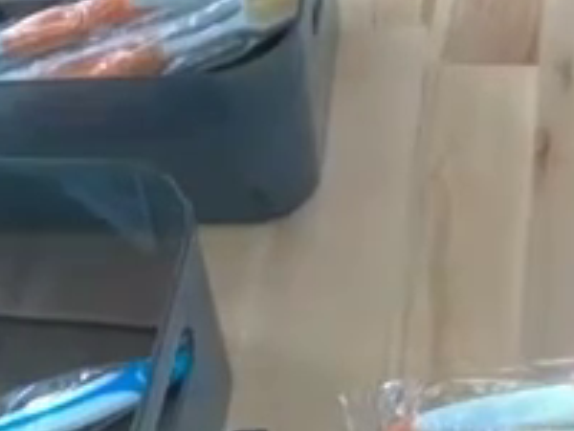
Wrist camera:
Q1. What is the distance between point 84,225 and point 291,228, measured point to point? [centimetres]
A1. Just about 7.5 centimetres.

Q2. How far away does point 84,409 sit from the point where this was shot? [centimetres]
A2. Roughly 29.6 centimetres from the viewpoint.

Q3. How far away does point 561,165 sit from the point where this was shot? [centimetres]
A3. The camera is 33.4 centimetres from point 561,165.

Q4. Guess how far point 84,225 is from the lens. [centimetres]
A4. About 34.5 centimetres from the camera.

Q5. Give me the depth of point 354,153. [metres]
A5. Maybe 0.355 metres.

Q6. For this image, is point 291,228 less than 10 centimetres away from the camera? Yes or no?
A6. no

